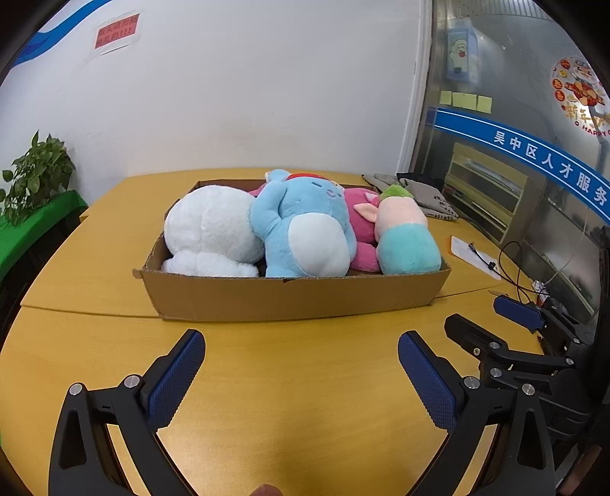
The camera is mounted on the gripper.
> How much is the distance from the white plush near (208, 229) to the white belly near (305, 229)? Give it in metres. Roughly is fine.
0.12 m.
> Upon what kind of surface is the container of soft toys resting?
It is resting on a yellow-toned tabletop.
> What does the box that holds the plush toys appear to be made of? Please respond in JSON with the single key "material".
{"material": "cardboard"}
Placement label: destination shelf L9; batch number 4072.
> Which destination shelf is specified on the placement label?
The specified destination shelf is L9.
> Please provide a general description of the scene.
An open box holding several plush toys in white, light blue and pink stands on a table in an indoor room. A leafy green plant is on the left, and a glass partition bearing a blue strip with white Chinese characters is on the right. Black gripper parts are visible in the foreground.
